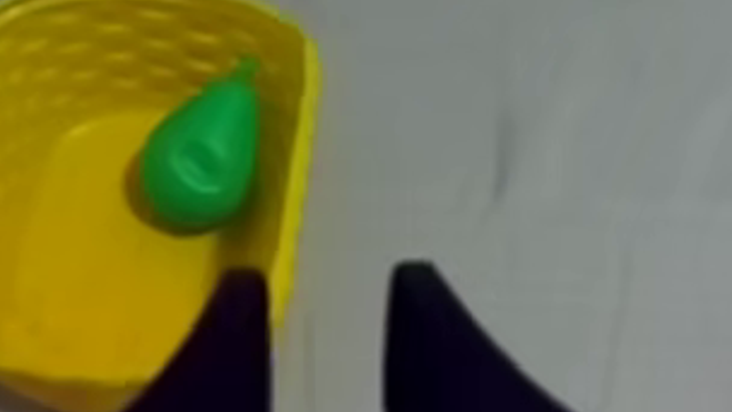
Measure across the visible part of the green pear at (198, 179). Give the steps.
Real span ≈ 8.0 cm
Edges: (198, 92), (198, 232)
Apparent span = 232 - 92 = 140 px
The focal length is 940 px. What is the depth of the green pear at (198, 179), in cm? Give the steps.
Distance from the camera = focal length × real span / apparent span = 940 × 8.0 / 140 = 53.7 cm
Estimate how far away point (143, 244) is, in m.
0.54
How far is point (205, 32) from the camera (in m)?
0.53
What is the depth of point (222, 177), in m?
0.52
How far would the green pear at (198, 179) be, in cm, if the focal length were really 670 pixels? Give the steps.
Distance from the camera = focal length × real span / apparent span = 670 × 8.0 / 140 = 38.3 cm
